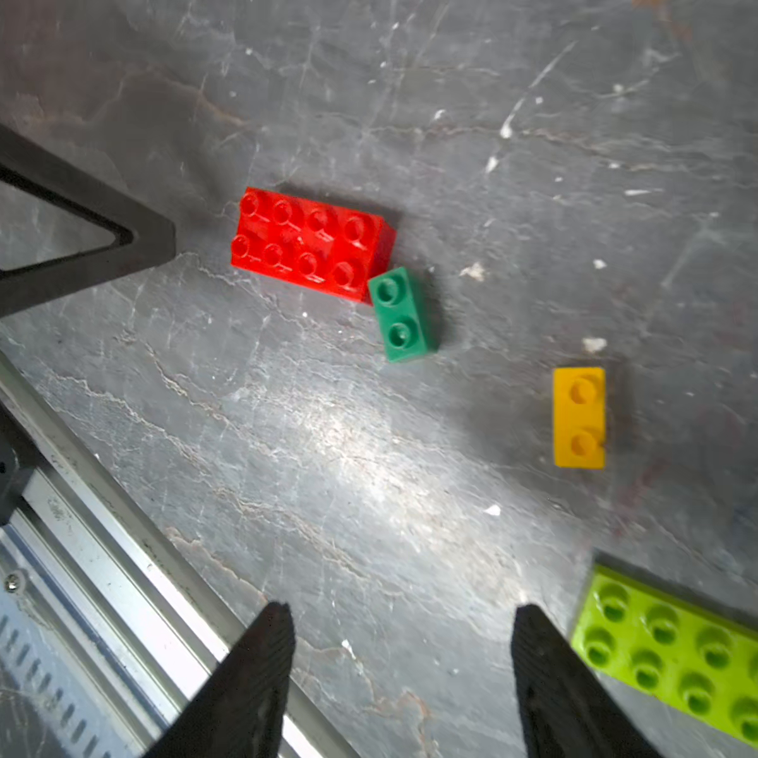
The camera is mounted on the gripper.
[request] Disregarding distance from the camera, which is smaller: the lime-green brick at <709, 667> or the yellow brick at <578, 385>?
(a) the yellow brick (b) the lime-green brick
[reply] a
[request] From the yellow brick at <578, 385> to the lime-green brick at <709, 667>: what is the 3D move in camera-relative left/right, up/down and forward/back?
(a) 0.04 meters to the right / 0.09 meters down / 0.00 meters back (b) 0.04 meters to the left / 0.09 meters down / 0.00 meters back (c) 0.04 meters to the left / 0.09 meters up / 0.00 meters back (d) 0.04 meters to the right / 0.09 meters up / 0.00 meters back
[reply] a
